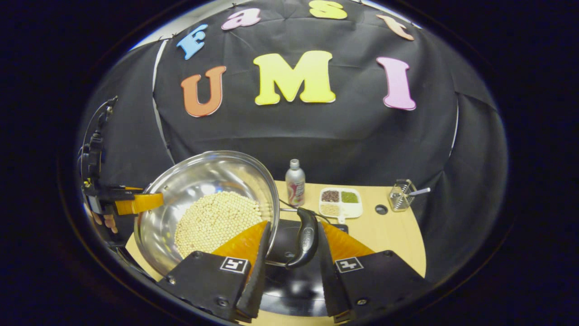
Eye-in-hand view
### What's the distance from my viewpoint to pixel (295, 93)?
approx. 56.5 centimeters

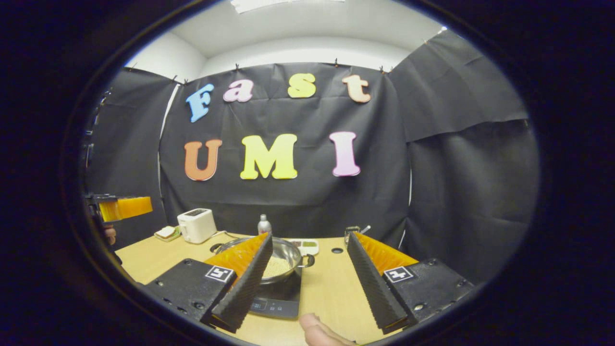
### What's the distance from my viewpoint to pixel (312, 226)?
approx. 90.9 centimeters

